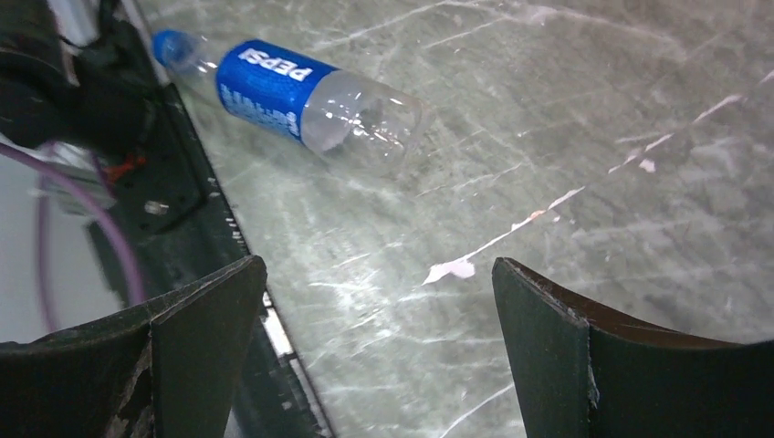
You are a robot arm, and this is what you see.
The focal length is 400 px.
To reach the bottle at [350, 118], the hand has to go left.
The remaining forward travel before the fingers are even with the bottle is 119 mm.
